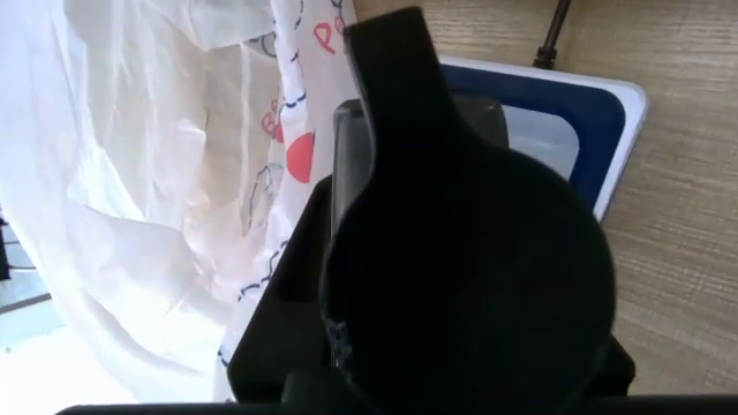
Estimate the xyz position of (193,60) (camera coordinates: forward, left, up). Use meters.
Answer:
(0.310, 0.145, 0.121)

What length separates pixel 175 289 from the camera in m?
0.28

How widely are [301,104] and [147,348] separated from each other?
206mm

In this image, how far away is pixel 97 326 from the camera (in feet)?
0.79

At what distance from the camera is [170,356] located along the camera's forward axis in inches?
10.23

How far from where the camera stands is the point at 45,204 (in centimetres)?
22.3

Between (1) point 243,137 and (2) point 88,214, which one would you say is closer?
(2) point 88,214

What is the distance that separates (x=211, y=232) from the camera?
326mm

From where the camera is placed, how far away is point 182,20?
289 mm

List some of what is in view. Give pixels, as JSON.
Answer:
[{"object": "scanner", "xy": [577, 127]}, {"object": "bag", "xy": [137, 173]}]

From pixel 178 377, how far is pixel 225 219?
0.13 metres

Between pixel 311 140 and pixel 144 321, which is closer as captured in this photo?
pixel 311 140

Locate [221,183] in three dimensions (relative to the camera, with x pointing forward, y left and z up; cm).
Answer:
(33.6, 13.0, 2.0)

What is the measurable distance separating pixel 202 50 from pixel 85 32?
0.08 metres

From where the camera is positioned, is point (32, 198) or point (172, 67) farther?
point (172, 67)

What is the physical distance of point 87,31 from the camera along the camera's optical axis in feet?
0.81

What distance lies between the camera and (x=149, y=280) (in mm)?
267

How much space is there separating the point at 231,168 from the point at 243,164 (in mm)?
15
